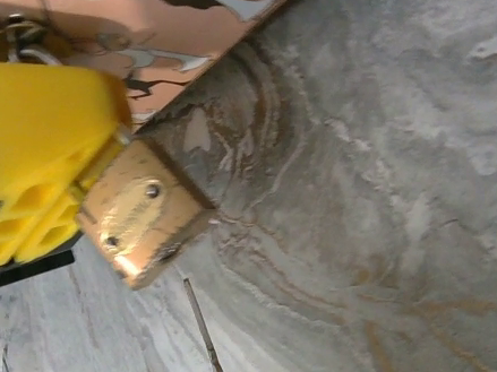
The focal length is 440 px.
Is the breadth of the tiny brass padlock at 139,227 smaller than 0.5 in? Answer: No
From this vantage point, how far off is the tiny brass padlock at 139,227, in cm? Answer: Around 10.6 cm
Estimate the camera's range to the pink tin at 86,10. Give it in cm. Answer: Around 10.9 cm
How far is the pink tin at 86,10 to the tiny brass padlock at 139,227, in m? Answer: Around 0.056 m
